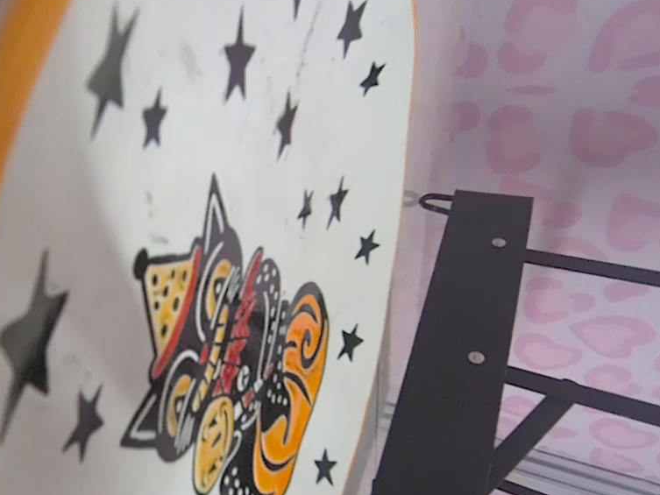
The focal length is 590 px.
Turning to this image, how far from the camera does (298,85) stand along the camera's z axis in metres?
0.144

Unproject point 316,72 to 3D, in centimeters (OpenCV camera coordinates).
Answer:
(-0.5, -3.9, 15.1)

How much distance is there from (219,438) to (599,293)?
684 millimetres

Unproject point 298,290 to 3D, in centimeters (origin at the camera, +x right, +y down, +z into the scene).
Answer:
(-1.0, 1.2, 17.6)

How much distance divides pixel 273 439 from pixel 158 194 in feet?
0.342

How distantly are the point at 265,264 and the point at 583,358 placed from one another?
0.764 m

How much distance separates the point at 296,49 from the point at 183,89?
0.049 meters

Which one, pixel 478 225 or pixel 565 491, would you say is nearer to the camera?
pixel 478 225

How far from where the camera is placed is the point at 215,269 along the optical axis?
0.122 metres

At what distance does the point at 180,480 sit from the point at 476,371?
0.271 metres

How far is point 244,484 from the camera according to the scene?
160mm

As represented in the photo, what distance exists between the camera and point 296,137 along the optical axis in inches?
5.96

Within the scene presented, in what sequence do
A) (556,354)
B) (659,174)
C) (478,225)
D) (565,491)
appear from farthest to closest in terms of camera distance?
(565,491) > (556,354) > (659,174) > (478,225)

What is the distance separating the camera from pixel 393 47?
192 mm

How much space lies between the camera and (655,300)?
74.0cm

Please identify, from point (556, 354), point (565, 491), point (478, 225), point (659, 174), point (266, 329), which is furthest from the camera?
point (565, 491)

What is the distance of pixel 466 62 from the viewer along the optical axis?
58.9cm

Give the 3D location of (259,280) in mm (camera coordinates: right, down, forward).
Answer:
(-18, 8, 148)

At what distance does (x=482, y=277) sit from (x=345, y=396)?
0.707 feet

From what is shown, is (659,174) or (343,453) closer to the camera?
(343,453)

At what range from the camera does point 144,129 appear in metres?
0.082

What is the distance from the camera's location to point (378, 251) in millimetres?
238
